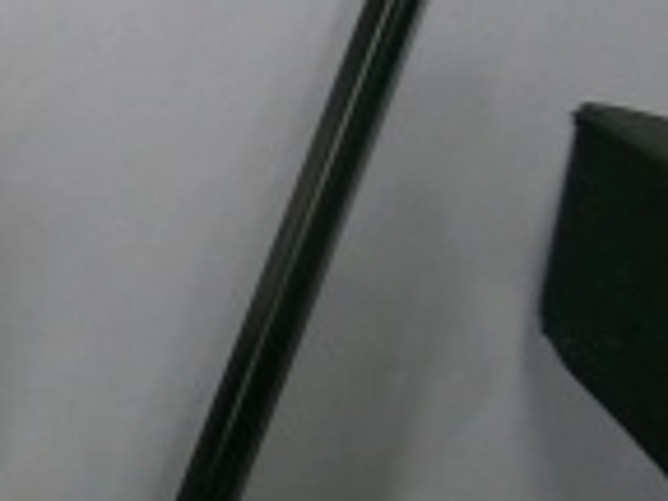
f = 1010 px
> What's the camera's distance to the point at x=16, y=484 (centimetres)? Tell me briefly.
About 10.8 cm from the camera.
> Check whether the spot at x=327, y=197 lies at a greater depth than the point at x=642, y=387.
Yes
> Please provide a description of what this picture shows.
A slender dark rod lies diagonally across a plain grey surface, with part of a black, angular object visible at the right edge.
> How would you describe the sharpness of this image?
Soft and somewhat blurry
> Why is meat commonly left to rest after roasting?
Resting allows the juices to redistribute, so that the meat remains moist when it is carved.
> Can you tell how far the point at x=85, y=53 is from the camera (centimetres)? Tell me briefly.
Maybe 11.1 cm.
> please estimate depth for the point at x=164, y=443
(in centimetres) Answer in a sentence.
Its depth is about 11.1 cm.
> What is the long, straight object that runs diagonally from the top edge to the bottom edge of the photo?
A dark stick or rod
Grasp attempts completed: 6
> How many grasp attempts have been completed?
6 grasp attempts
